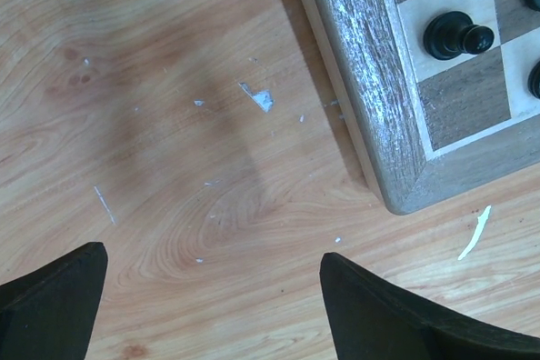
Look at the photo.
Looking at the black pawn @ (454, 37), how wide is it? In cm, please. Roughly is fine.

I'd put it at 2 cm.

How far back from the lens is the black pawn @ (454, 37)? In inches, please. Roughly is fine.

Close to 5 in.

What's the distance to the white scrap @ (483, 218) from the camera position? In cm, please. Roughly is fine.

The depth is 20 cm.

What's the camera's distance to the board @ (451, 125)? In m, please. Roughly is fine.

Its depth is about 0.15 m.

